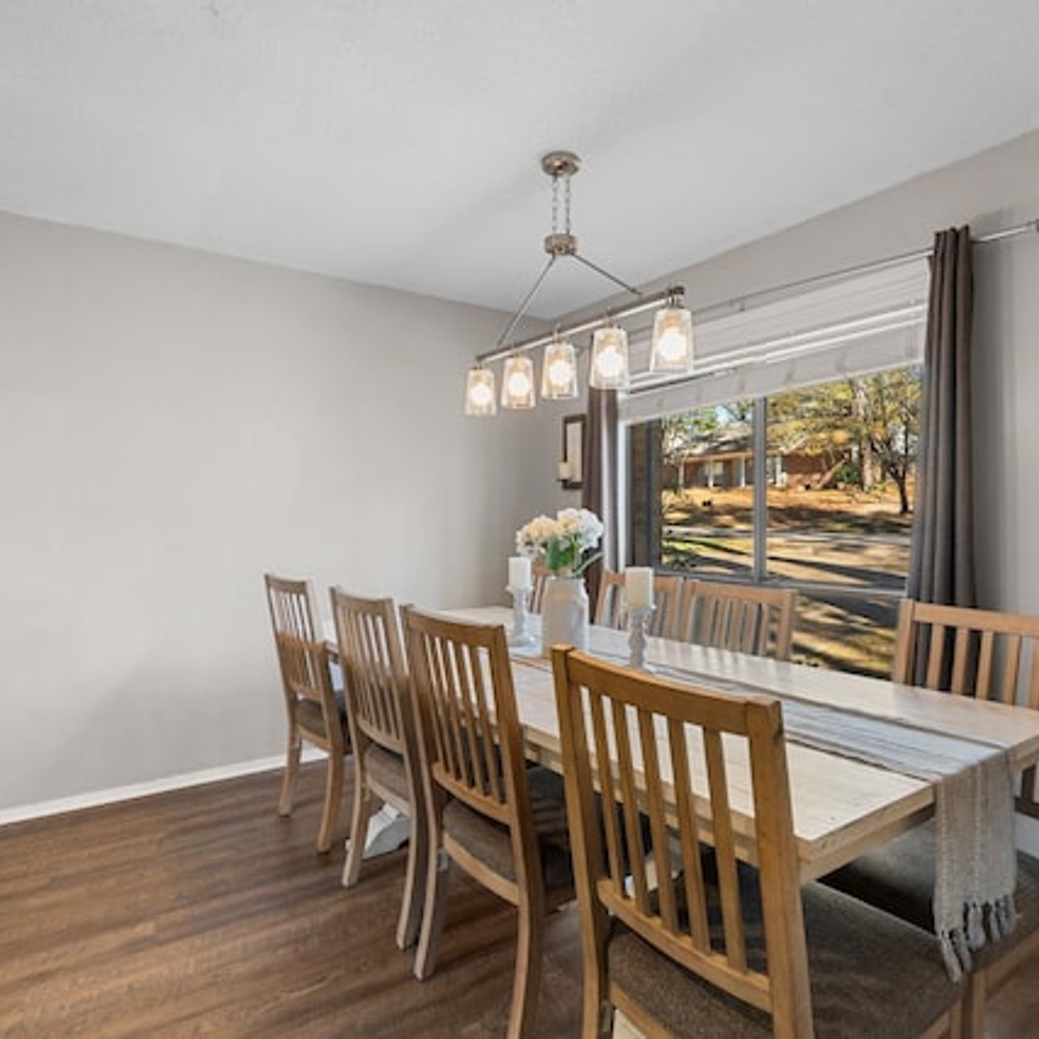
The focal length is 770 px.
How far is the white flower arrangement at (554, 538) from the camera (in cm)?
249.4
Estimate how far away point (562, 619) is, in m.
2.523
